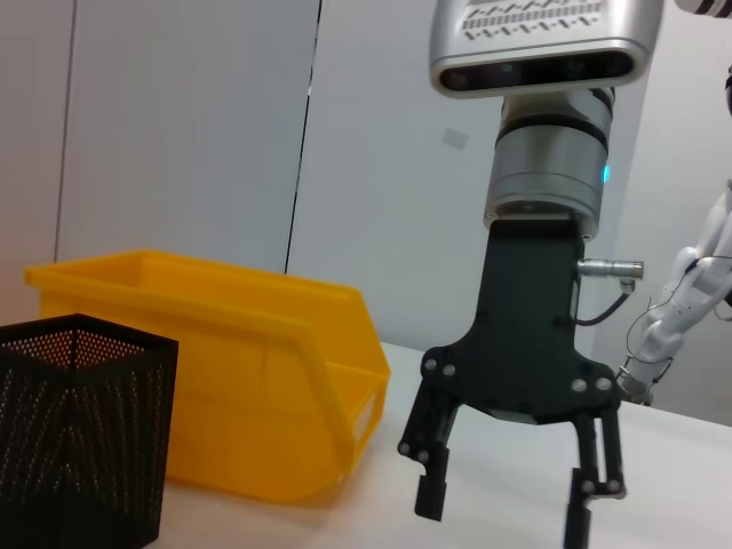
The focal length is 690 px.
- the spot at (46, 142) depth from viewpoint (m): 0.526
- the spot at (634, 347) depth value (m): 1.932
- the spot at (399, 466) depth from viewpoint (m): 0.522
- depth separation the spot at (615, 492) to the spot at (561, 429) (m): 0.370
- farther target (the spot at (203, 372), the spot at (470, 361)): spot at (203, 372)
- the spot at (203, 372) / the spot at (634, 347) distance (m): 1.739
